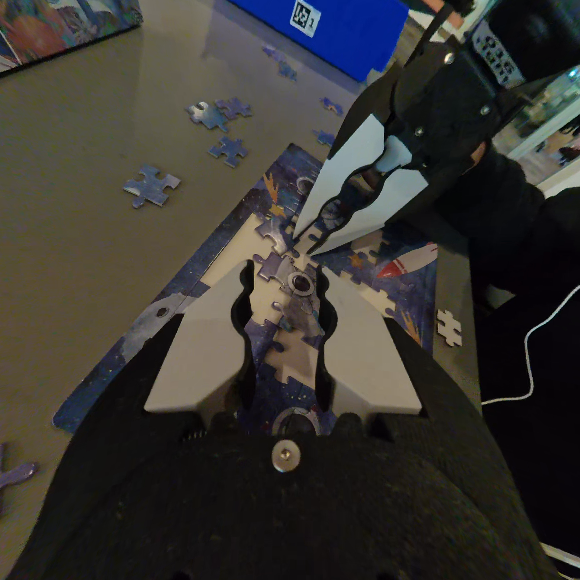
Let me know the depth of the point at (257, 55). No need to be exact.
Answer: 33 cm.
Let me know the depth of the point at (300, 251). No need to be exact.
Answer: 21 cm.
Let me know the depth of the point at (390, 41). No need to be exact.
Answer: 38 cm.
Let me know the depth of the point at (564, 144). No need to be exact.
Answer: 343 cm.
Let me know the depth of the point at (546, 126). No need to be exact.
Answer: 271 cm.
